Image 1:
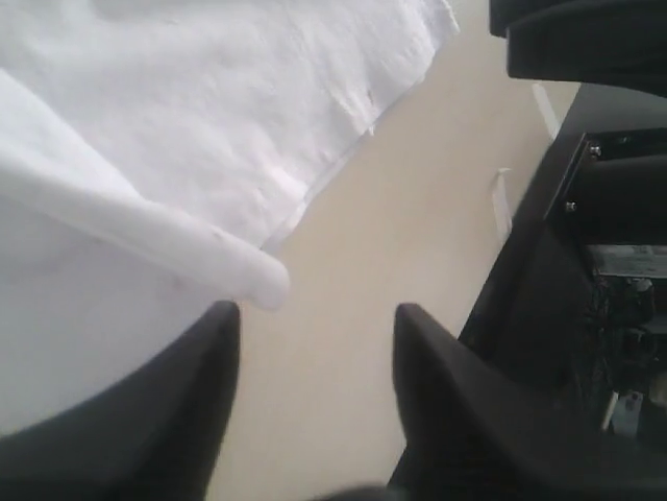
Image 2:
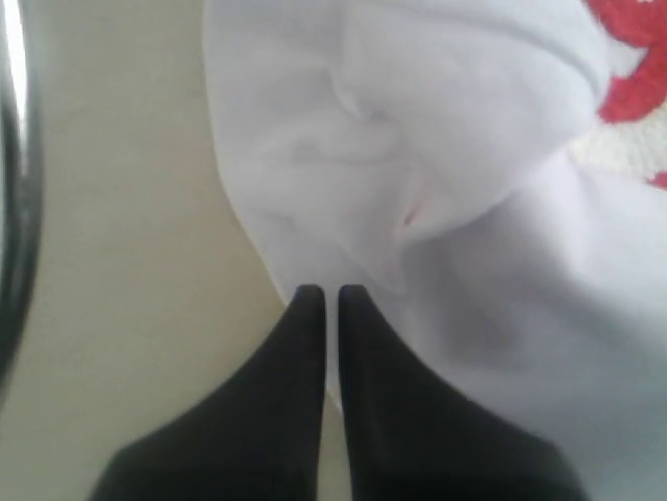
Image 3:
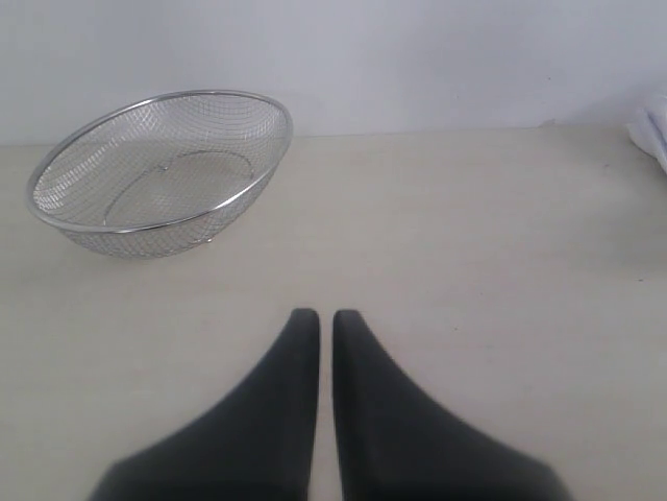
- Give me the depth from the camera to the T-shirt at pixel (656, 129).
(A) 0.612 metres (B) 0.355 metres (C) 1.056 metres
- A
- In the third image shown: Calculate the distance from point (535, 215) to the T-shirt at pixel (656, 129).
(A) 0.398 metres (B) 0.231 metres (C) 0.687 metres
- B
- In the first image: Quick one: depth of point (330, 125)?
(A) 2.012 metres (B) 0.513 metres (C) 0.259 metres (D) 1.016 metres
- C
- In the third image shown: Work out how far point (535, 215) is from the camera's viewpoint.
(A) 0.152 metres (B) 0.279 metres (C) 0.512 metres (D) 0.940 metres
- C
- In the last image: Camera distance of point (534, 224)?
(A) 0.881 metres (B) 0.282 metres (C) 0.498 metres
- C
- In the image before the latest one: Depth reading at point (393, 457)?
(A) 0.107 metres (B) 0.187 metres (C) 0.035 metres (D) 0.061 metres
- D
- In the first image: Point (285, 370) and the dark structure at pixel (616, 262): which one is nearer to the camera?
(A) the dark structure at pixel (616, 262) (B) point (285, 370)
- B
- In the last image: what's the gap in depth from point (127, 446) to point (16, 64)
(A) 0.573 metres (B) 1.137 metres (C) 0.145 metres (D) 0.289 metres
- D
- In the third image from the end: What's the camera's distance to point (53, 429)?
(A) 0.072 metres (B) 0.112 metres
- A
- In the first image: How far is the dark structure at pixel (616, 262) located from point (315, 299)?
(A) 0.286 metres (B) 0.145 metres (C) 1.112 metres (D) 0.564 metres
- A
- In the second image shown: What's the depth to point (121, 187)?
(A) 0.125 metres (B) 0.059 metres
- A
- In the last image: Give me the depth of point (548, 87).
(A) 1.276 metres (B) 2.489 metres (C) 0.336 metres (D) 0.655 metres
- D
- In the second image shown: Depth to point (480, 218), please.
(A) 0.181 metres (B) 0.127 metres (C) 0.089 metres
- B
